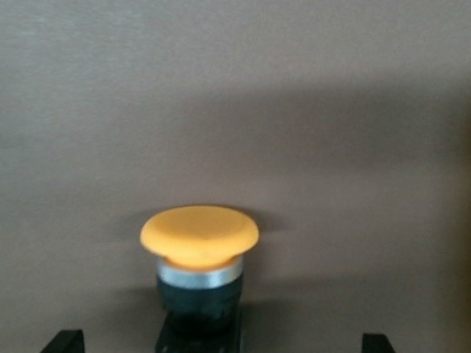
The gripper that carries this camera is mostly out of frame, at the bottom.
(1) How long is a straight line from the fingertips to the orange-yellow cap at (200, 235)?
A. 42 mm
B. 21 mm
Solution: A. 42 mm
